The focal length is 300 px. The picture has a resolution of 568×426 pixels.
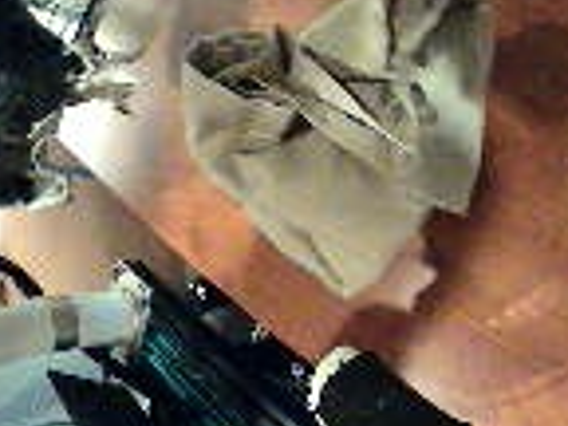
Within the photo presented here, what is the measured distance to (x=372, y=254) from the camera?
9.00 inches

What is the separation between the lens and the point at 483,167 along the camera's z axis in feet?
0.72

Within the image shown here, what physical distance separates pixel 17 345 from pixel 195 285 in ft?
1.01

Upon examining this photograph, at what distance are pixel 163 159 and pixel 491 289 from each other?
17.14 inches

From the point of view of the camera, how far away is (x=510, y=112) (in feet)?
0.69

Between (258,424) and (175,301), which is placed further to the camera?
(175,301)

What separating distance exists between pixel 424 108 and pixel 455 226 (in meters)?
0.10

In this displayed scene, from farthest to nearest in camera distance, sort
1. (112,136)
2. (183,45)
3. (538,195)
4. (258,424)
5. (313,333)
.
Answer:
(112,136), (183,45), (258,424), (313,333), (538,195)

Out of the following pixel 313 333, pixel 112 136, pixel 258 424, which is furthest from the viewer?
pixel 112 136

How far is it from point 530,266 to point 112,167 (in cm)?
62.2

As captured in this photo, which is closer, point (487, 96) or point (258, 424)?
point (487, 96)

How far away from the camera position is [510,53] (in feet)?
0.69

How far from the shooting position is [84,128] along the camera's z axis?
24.06 inches

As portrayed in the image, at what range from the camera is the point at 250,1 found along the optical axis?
0.38m

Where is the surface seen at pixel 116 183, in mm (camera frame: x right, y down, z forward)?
(-304, -59, 496)

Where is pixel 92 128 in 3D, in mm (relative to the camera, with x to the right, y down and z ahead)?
(-425, -200, 584)

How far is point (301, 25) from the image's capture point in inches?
12.87

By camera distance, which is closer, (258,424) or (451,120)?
(451,120)

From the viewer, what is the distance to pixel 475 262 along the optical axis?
0.21 meters

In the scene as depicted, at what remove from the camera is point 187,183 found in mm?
392

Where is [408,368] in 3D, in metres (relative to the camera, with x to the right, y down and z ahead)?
(0.111, 0.135, 0.229)

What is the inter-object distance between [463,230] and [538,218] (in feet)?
0.21

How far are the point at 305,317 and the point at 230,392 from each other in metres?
0.21
